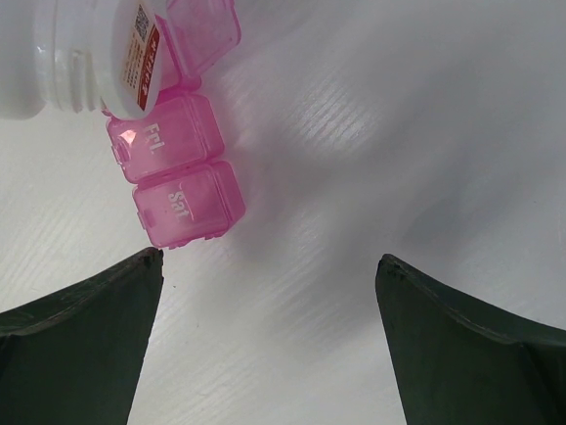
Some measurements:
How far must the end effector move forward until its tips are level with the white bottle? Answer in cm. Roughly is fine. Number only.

2

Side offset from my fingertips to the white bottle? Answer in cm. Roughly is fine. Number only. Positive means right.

-5

